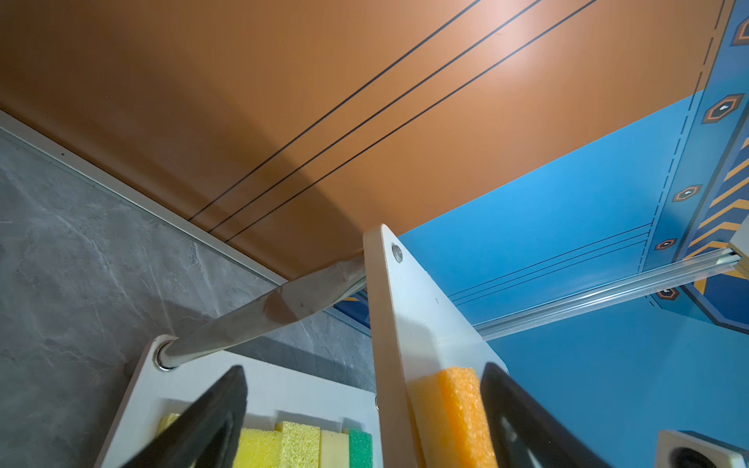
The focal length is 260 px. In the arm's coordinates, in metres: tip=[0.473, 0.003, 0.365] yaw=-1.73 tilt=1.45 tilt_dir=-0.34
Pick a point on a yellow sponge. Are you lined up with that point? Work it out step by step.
Yellow sponge: pixel (300, 445)
Where the gripper would land, going straight down: below the image
Gap right in the image ≈ 0.244 m
Gap up in the image ≈ 0.065 m
Image right, in the arm's axes = (cos(yaw), sin(yaw)) = (cos(-1.73), sin(-1.73)) = (-0.159, -0.987)
Image up, in the arm's axes = (-sin(yaw), cos(yaw)) = (0.987, -0.159)
Move = gap right × image right + gap up × image up = 0.244 × (-0.159, -0.987) + 0.065 × (0.987, -0.159) = (0.025, -0.251) m
Goal = tip + move = (0.473, 0.003) + (0.025, -0.251) = (0.498, -0.248) m
Distance to move = √(0.025² + (-0.251)²) = 0.252 m
Lined up (within 0.02 m)? 0.252 ≥ 0.02, so no
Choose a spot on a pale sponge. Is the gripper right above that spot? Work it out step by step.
Pale sponge: pixel (334, 441)
Where the gripper would land, going straight down: below the image
Gap right in the image ≈ 0.310 m
Gap up in the image ≈ 0.083 m
Image right, in the arm's axes = (cos(yaw), sin(yaw)) = (cos(-1.73), sin(-1.73)) = (-0.159, -0.987)
Image up, in the arm's axes = (-sin(yaw), cos(yaw)) = (0.987, -0.159)
Move = gap right × image right + gap up × image up = 0.310 × (-0.159, -0.987) + 0.083 × (0.987, -0.159) = (0.033, -0.319) m
Goal = tip + move = (0.473, 0.003) + (0.033, -0.319) = (0.506, -0.316) m
Distance to move = √(0.033² + (-0.319)²) = 0.321 m
Lined up (within 0.02 m)? 0.321 ≥ 0.02, so no
